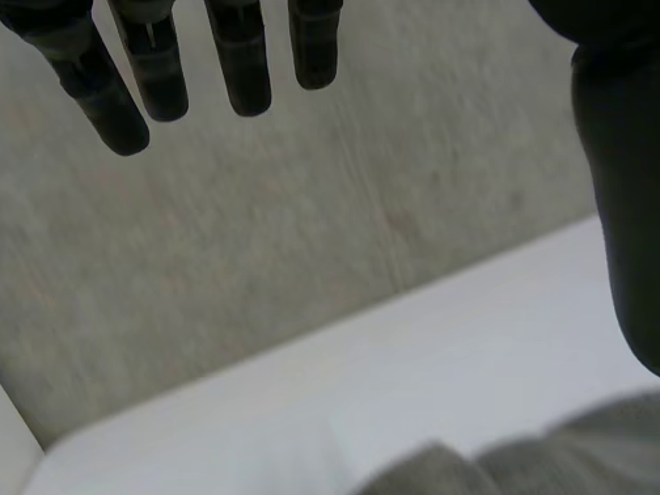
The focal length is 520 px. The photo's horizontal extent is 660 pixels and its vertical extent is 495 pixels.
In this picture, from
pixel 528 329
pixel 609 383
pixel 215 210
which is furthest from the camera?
pixel 215 210

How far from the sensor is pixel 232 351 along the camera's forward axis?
2.414 ft

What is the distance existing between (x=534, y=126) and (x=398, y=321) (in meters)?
0.351

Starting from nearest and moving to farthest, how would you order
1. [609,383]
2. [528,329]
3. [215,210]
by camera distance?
[609,383] → [528,329] → [215,210]

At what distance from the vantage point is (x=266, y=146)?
68.9 cm

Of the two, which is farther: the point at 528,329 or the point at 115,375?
the point at 115,375

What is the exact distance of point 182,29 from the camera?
64.1 centimetres

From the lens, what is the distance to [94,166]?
65.2 centimetres

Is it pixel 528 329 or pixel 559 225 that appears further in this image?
pixel 559 225

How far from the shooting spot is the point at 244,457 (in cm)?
53.1

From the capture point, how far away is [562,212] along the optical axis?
79.6 centimetres

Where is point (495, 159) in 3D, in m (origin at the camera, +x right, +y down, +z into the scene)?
(0.241, -0.128, 0.756)

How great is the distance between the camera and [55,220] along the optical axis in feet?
2.151

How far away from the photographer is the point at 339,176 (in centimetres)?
71.7

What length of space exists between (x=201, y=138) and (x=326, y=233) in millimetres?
211

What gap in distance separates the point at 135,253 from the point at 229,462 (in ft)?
1.012

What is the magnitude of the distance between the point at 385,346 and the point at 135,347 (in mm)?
347

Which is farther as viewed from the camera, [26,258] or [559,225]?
[559,225]

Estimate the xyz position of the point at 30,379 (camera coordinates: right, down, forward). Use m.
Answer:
(-0.409, 0.180, 0.687)

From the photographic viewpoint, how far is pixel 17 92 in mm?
620

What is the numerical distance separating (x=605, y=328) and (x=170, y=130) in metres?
0.559

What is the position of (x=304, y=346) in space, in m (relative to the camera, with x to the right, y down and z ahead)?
(-0.036, 0.140, 0.721)

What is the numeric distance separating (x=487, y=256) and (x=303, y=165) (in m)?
0.314
